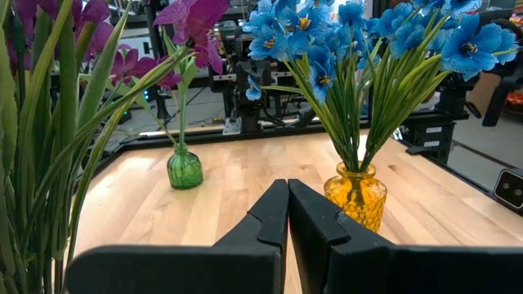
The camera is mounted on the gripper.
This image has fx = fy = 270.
5 centimetres: is the green vase located at (184, 164) wider than that? True or false?
=> True.
What distance separates the green vase located at (184, 164) from the yellow vase located at (356, 192)? Round it.
=> 33 centimetres.
Actual length of the green vase located at (184, 164), please. Round it.
=> 9 centimetres.
What's the camera depth reading for the green vase located at (184, 164)? Round it.
=> 51 centimetres.
